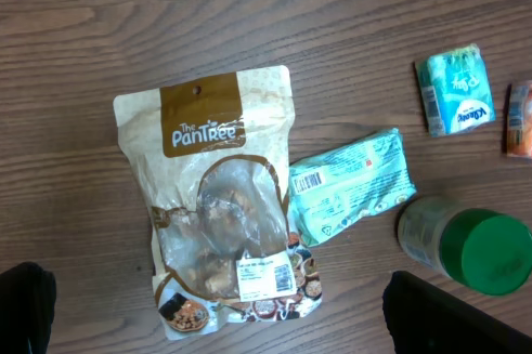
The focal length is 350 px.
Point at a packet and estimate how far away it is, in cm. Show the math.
Location: (350, 182)
Edges: (290, 209), (407, 167)
Span in the image = √((407 - 290)² + (209 - 167)²) = 124 px
True span ≈ 10.9 cm
Distance = focal length · true span / span in the image = 350 · 10.9 / 124 = 30.8 cm
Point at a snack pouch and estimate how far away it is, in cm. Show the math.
Location: (203, 128)
Edges: (198, 79), (241, 320)
Span in the image = √((241 - 198)² + (320 - 79)²) = 245 px
True span ≈ 21.3 cm
Distance = focal length · true span / span in the image = 350 · 21.3 / 245 = 30.4 cm
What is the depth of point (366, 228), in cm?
35.0
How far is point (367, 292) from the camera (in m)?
0.36
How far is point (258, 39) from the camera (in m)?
0.33
